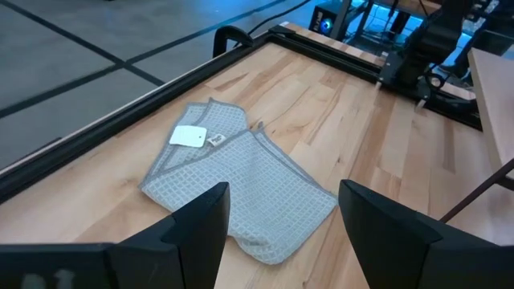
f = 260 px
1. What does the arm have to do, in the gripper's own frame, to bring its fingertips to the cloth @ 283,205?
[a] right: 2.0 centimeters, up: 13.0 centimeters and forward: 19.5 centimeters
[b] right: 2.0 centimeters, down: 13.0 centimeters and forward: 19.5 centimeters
b
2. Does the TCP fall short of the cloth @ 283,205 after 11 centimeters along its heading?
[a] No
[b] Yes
b
